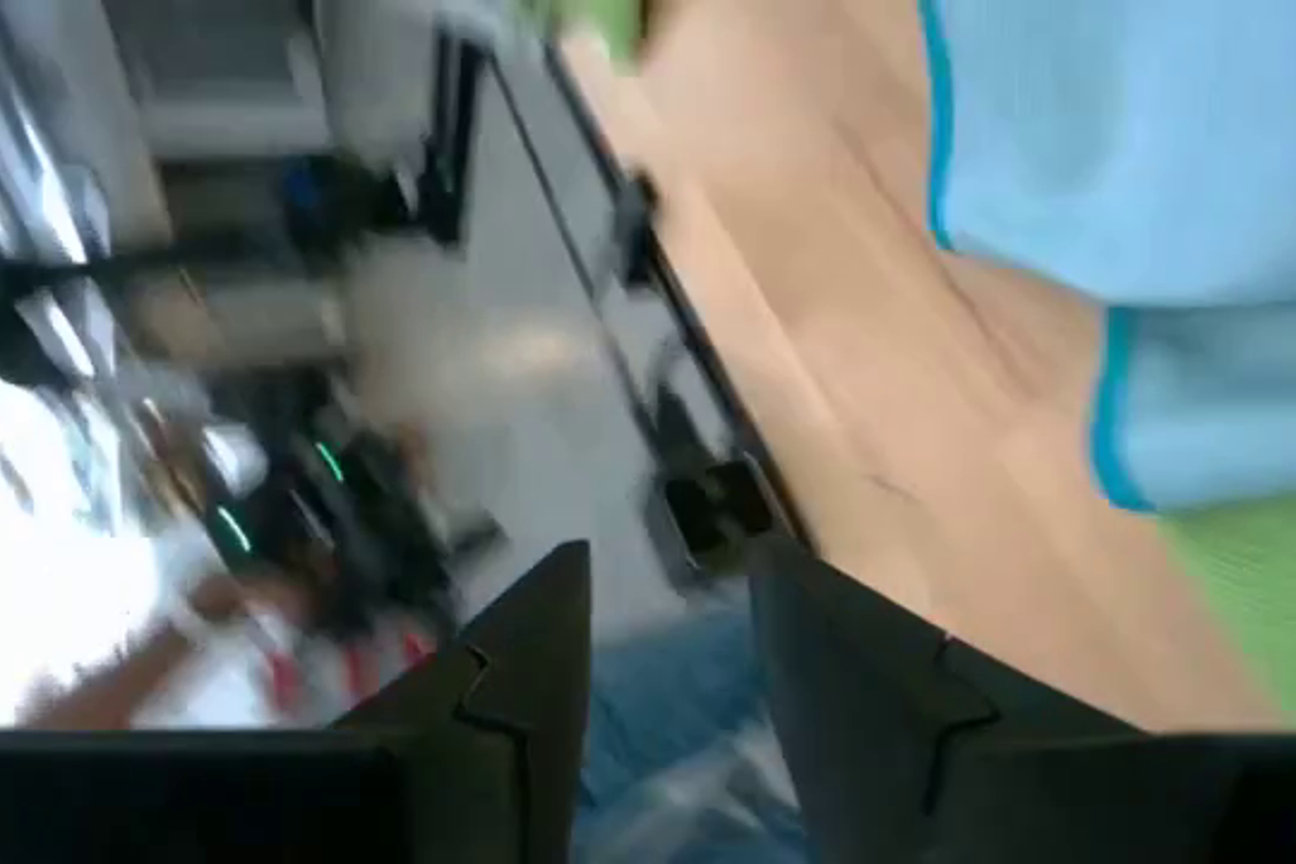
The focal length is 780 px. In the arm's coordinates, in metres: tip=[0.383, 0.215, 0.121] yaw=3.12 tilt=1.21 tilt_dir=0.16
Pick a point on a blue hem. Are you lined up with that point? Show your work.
Blue hem: pixel (1114, 481)
Going straight down, the gripper lands at: (1150, 448)
Error right in the image ≈ -0.003 m
Error up in the image ≈ -0.009 m
Image right, in the arm's axes = (cos(yaw), sin(yaw)) = (cos(3.12), sin(3.12)) = (-1.000, 0.022)
Image up, in the arm's axes = (-sin(yaw), cos(yaw)) = (-0.022, -1.000)
Move = error right · image right + error up · image up = -0.003 · (-1.000, 0.022) + (-0.009) · (-0.022, -1.000) = (0.003, 0.009) m
New position = tip + move = (0.383, 0.215) + (0.003, 0.009) = (0.386, 0.224) m
Length of the move = √(0.003² + 0.009²) = 0.009 m
Lined up (within 0.02 m)? 0.009 < 0.02, so yes
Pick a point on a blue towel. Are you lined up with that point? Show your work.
Blue towel: pixel (1148, 118)
Going straight down, the gripper lands at: (1150, 448)
Error right in the image ≈ -0.034 m
Error up in the image ≈ 0.049 m
Image right, in the arm's axes = (cos(yaw), sin(yaw)) = (cos(3.12), sin(3.12)) = (-1.000, 0.022)
Image up, in the arm's axes = (-sin(yaw), cos(yaw)) = (-0.022, -1.000)
Move = error right · image right + error up · image up = -0.034 · (-1.000, 0.022) + 0.049 · (-0.022, -1.000) = (0.033, -0.050) m
New position = tip + move = (0.383, 0.215) + (0.033, -0.050) = (0.416, 0.165) m
Length of the move = √(0.033² + (-0.050)²) = 0.060 m
Lined up (within 0.02 m)? 0.060 ≥ 0.02, so no
